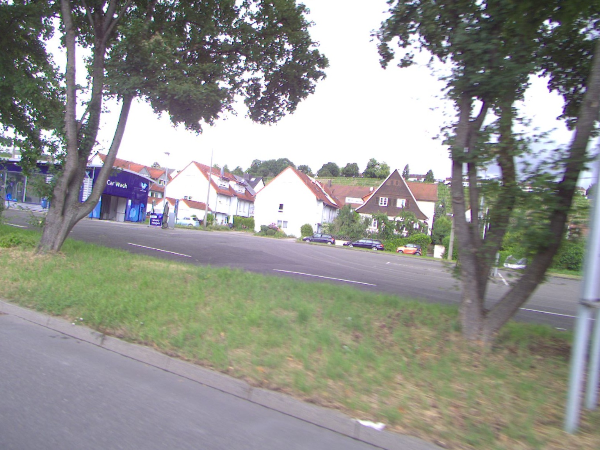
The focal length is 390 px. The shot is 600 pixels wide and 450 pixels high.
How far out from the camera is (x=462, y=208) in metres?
4.77

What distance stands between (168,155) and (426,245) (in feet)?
107

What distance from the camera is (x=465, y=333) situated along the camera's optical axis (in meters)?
4.88

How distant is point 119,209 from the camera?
34.3 m

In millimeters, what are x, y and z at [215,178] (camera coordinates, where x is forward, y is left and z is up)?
(61948, 13718, 7297)

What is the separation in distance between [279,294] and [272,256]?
8.56 meters

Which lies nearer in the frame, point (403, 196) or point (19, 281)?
point (19, 281)

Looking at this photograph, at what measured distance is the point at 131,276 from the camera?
6.62 meters

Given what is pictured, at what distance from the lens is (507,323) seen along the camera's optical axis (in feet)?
15.3

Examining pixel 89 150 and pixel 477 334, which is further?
pixel 89 150

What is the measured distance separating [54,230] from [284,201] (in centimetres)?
4896

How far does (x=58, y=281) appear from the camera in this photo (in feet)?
19.3

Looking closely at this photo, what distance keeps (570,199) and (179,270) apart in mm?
6085

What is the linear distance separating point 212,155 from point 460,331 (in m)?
32.7

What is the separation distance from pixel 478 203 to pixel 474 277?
0.87 m

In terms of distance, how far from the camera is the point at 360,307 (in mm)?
6076

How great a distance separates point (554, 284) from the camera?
179 inches

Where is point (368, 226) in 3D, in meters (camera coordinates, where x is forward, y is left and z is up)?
(50.58, -8.86, -0.26)

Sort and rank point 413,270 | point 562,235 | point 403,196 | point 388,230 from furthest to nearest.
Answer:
point 403,196
point 388,230
point 413,270
point 562,235

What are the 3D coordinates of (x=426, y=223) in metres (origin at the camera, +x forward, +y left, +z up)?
(55.45, -17.79, 0.15)

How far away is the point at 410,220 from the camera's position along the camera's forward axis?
47925 mm

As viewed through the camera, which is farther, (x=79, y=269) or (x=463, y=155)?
(x=79, y=269)

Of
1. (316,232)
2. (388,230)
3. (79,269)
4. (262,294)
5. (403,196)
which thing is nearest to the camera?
(262,294)
